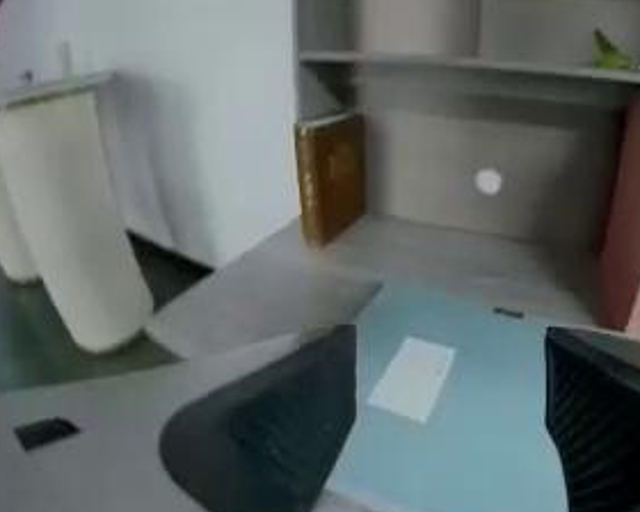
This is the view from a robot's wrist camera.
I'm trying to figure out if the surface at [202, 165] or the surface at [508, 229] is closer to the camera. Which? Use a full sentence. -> Of the surface at [508, 229] and the surface at [202, 165], the one nearer the lens is the surface at [508, 229].
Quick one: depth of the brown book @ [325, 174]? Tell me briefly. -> The brown book @ [325, 174] sits 23.3 inches from the camera.
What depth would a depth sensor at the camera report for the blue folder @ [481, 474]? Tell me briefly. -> The depth of the blue folder @ [481, 474] is 9.3 inches.
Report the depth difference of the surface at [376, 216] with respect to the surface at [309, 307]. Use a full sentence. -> With the surface at [309, 307] set to zero depth, the surface at [376, 216] sits at 8.3 inches.
